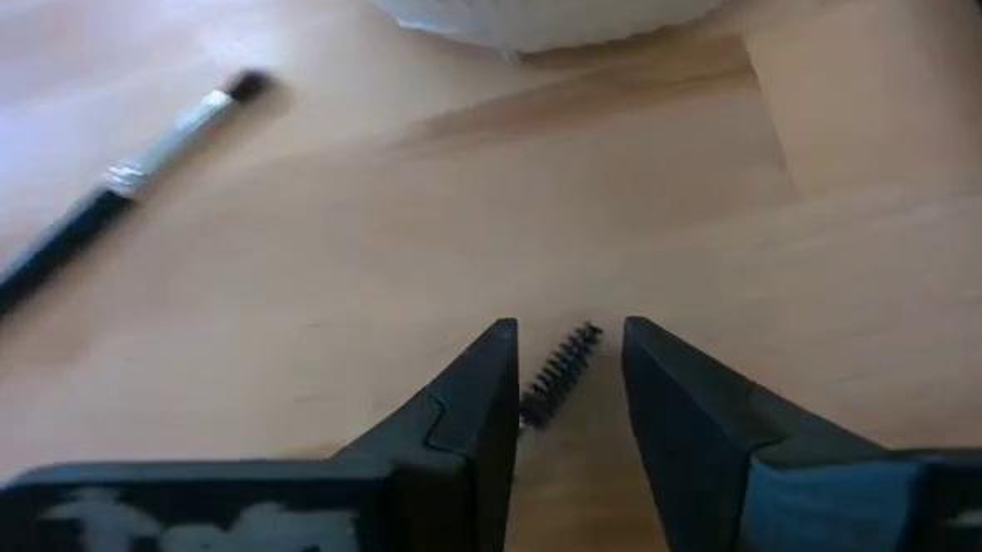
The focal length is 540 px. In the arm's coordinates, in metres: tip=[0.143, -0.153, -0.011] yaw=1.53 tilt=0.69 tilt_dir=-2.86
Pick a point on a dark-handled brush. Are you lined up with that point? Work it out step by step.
Dark-handled brush: pixel (545, 396)
Spot straight below the gripper: (582, 343)
Error right in the picture ≈ -0.008 m
Error up in the picture ≈ -0.010 m
Picture right, in the arm's axes = (cos(yaw), sin(yaw)) = (cos(1.53), sin(1.53)) = (0.041, 0.999)
Picture up, in the arm's axes = (-sin(yaw), cos(yaw)) = (-0.999, 0.041)
Move = error right × picture right + error up × picture up = -0.008 × (0.041, 0.999) + (-0.010) × (-0.999, 0.041) = (0.010, -0.008) m
Goal = tip + move = (0.143, -0.153) + (0.010, -0.008) = (0.153, -0.161) m
Distance to move = √(0.010² + (-0.008)²) = 0.013 m
Lined up (within 0.02 m)? 0.013 < 0.02, so yes
